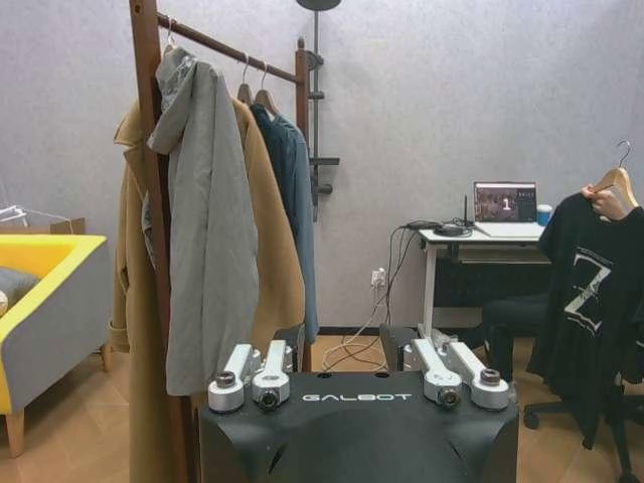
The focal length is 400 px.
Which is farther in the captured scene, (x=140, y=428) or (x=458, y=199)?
(x=458, y=199)

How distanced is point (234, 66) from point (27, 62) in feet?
3.990

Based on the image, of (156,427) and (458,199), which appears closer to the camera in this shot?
(156,427)

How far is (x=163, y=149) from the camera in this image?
0.780m

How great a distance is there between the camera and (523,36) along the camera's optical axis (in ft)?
7.148

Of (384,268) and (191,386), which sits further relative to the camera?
(384,268)

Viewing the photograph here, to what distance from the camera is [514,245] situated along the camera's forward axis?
191.2cm

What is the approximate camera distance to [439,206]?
2382 mm

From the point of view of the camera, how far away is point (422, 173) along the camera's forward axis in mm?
2344

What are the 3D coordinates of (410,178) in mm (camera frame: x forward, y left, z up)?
(2353, -512, 401)

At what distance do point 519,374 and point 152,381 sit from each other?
5.962 feet

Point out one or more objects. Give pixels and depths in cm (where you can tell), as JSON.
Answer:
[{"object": "rail", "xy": [225, 48]}, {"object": "light wooden hanger", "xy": [616, 181]}, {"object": "garment", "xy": [592, 292], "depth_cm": 112.9}]

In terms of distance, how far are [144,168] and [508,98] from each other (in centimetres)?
210.0

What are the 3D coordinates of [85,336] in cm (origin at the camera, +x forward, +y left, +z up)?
(186.6, 113.6, -43.1)

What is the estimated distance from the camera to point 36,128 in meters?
2.347

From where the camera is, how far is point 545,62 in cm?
220.4

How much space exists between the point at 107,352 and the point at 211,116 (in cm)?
190.4

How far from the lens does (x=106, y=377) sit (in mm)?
2046
